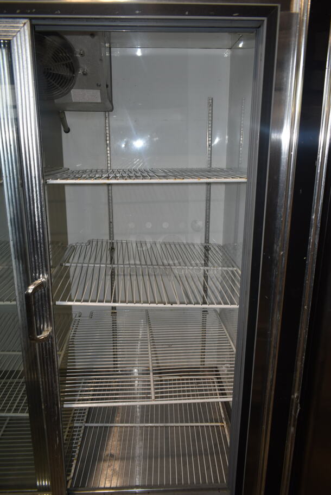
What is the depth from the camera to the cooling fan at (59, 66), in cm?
111.9
